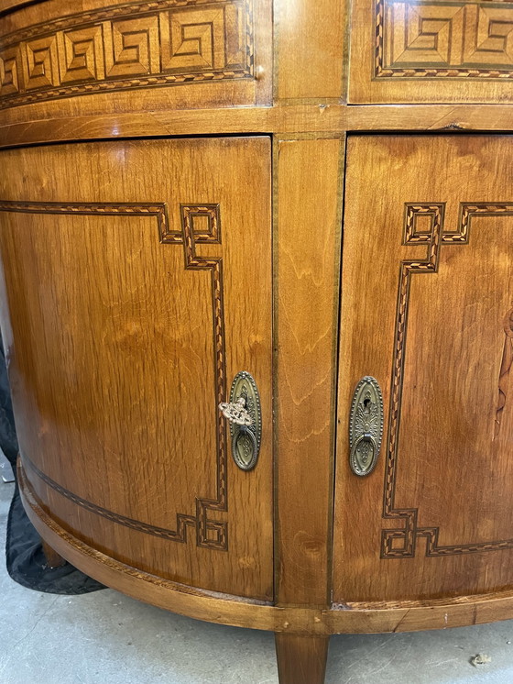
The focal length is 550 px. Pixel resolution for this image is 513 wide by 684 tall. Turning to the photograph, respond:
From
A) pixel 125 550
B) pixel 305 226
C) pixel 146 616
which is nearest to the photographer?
pixel 305 226

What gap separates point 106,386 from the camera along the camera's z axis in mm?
710

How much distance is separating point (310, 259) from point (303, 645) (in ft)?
1.55

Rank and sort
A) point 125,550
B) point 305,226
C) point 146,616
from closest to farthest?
point 305,226 → point 125,550 → point 146,616

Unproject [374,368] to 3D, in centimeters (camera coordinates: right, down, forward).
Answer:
(13, 3, 61)

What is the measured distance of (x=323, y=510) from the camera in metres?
0.64

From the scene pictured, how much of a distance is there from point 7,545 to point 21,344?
0.47 m

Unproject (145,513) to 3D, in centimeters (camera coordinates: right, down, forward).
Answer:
(-15, 22, 72)

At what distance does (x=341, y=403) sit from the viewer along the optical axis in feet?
2.02

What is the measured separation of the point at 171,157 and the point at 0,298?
44cm

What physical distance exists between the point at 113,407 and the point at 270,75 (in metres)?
0.43

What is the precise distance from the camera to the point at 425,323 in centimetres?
59

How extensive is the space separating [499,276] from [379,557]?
0.35 metres

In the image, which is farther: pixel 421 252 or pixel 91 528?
pixel 91 528

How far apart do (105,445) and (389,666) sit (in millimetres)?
527

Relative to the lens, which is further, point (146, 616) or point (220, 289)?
point (146, 616)

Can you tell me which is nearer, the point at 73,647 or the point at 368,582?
the point at 368,582

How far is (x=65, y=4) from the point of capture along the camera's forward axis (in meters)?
0.60

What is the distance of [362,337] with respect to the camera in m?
0.60

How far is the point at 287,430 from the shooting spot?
24.5 inches

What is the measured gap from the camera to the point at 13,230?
0.76 metres

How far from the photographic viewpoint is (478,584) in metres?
0.68

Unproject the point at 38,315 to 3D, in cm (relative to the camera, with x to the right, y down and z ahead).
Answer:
(-30, -4, 77)
